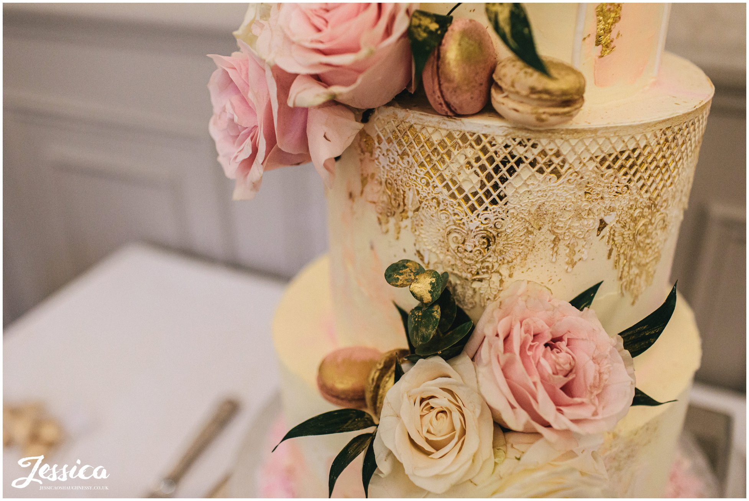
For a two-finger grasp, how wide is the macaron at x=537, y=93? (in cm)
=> 4.0 centimetres
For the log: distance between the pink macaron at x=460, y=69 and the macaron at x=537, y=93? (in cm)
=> 3.5 centimetres
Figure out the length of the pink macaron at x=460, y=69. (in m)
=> 0.043 metres
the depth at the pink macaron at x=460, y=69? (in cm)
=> 33.0 centimetres
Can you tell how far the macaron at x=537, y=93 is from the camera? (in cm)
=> 32.0 centimetres
